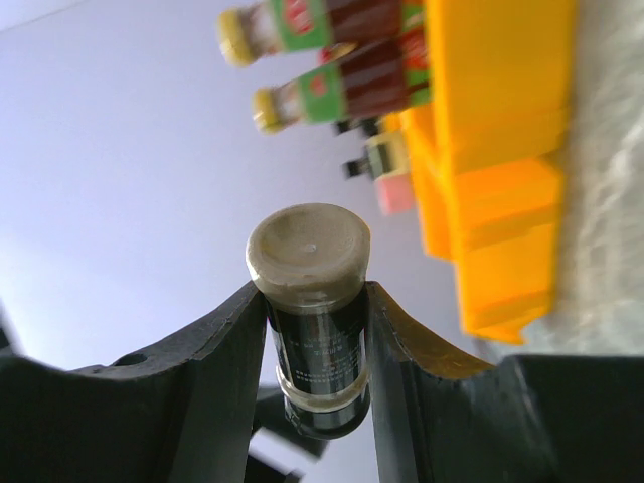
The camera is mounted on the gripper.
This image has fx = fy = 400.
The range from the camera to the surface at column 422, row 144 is 0.314 m.
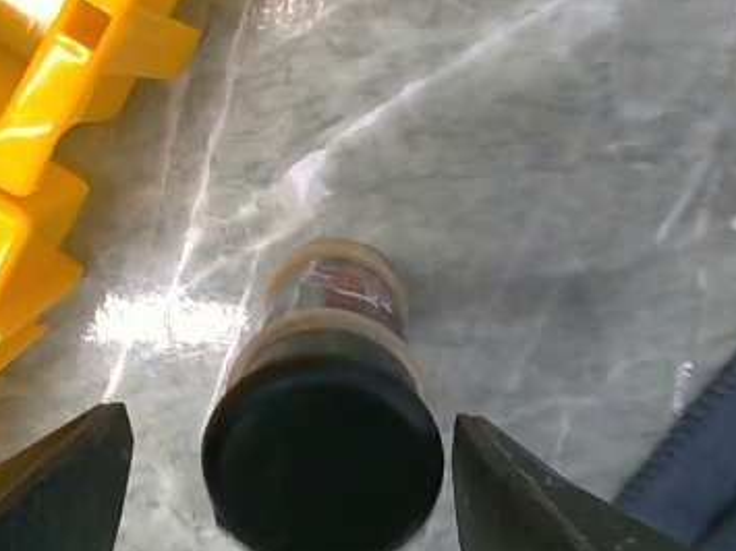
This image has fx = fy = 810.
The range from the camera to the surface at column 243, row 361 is 0.148 m.
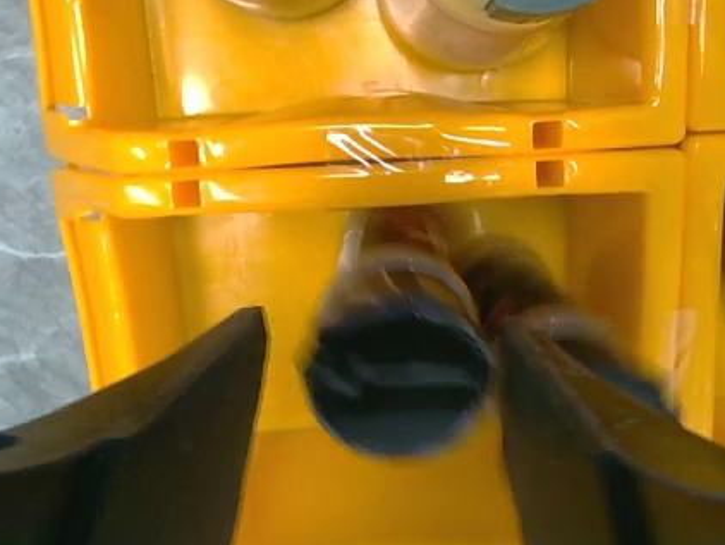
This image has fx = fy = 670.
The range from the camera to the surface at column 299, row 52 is 0.230 m.
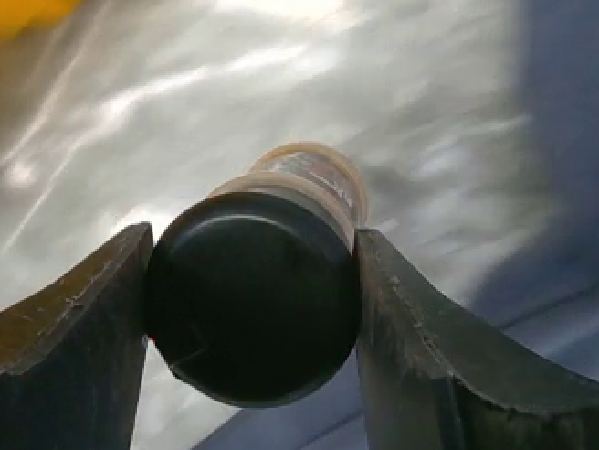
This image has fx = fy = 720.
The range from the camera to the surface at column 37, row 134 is 0.305 m.
